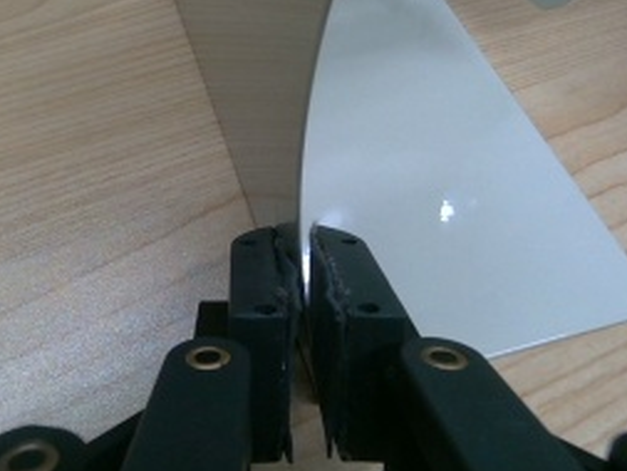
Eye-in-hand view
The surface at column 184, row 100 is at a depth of 141 millimetres.
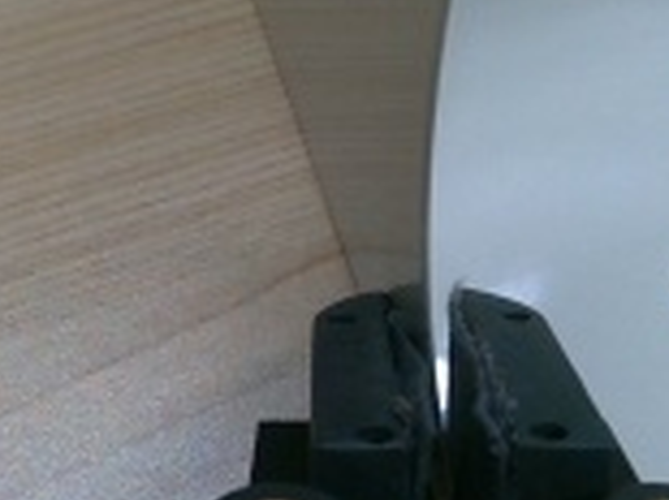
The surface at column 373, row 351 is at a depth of 89 millimetres.
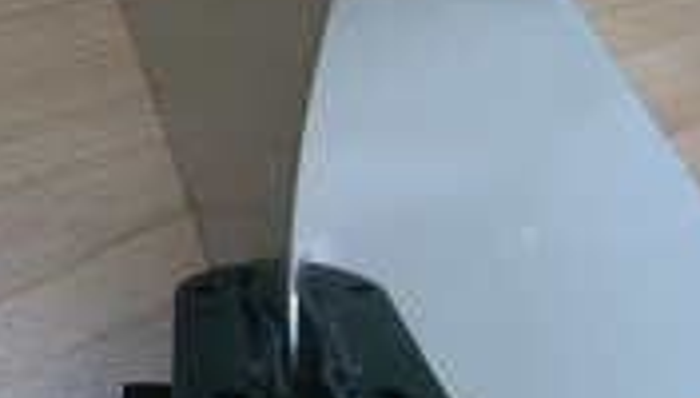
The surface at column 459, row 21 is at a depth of 170 millimetres.
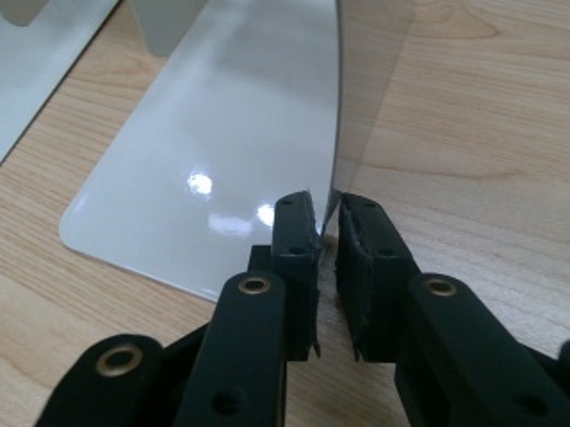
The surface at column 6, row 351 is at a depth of 113 millimetres.
